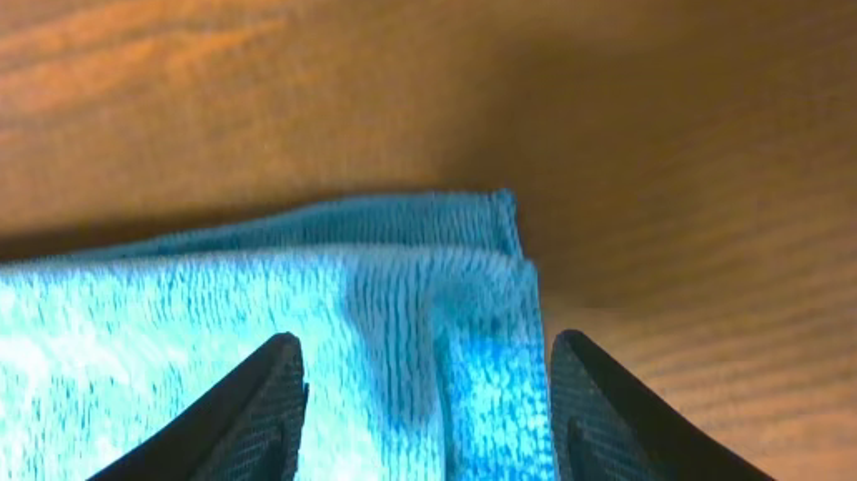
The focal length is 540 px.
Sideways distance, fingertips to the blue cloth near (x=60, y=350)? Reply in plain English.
Estimate: 9.7 cm left.
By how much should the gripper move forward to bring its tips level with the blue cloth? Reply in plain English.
Approx. 3.9 cm.
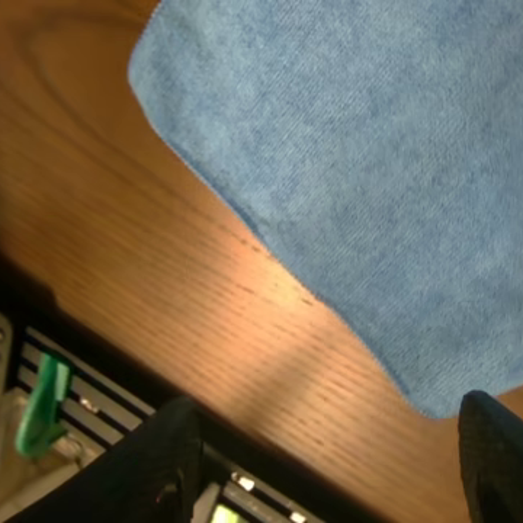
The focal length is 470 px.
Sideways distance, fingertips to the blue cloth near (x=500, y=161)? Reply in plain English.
Estimate: 8.0 cm right.
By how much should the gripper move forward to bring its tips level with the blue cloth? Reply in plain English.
Approx. 13.8 cm.
